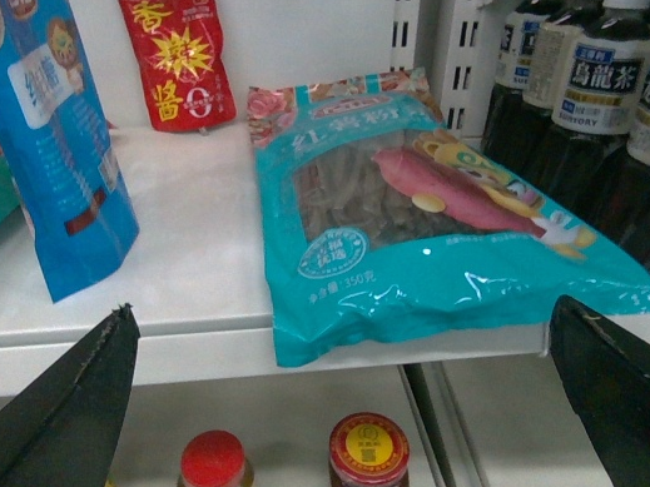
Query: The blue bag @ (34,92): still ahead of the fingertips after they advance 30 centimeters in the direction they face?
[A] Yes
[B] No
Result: B
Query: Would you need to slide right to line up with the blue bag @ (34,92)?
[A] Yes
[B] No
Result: B
